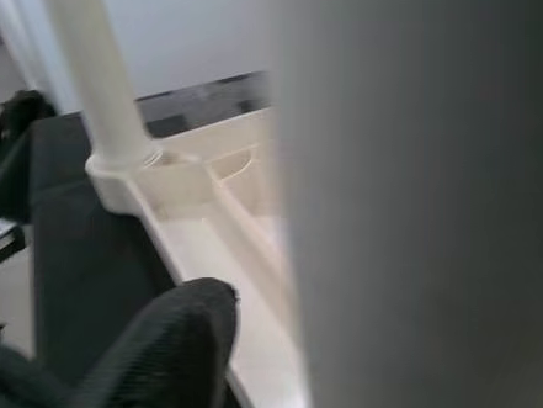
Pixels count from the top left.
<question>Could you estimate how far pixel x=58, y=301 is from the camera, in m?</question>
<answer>roughly 0.316 m</answer>
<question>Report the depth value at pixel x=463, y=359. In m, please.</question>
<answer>roughly 0.041 m</answer>
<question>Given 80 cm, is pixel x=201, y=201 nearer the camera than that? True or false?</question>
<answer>true</answer>
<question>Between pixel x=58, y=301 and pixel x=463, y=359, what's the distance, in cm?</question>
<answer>roughly 31.6 cm</answer>
